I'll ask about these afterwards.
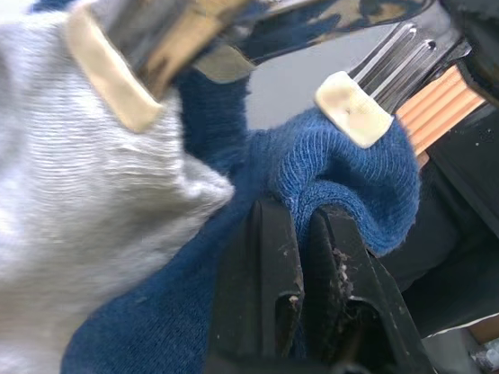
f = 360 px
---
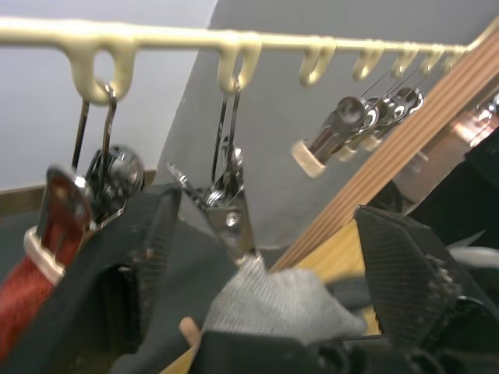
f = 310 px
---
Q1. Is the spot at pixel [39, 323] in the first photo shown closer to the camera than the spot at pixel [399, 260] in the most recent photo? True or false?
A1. False

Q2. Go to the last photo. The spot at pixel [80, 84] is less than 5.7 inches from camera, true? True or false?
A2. True

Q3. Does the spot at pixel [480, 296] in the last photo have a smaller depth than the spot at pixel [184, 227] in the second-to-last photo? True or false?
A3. True

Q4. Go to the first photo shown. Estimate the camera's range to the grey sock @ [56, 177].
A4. Approximately 3 inches

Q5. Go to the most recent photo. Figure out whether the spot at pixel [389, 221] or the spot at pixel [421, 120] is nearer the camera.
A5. The spot at pixel [389, 221]

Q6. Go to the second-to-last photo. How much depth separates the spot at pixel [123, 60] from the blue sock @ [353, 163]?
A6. Approximately 1 inch

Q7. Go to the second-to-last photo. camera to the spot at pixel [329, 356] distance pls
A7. Approximately 3 inches

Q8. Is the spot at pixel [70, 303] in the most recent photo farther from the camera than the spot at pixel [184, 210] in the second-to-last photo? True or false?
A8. False

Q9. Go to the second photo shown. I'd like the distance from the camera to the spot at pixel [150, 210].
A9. Approximately 3 inches

